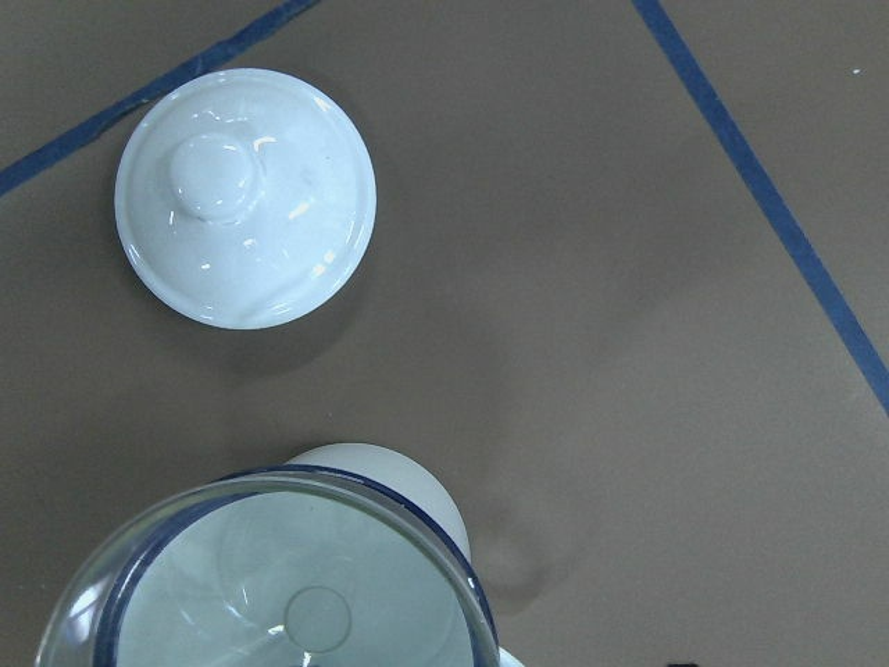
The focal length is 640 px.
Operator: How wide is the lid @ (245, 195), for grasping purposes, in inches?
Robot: Approximately 4.1 in.
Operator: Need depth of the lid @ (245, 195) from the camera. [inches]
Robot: Approximately 9.3 in.
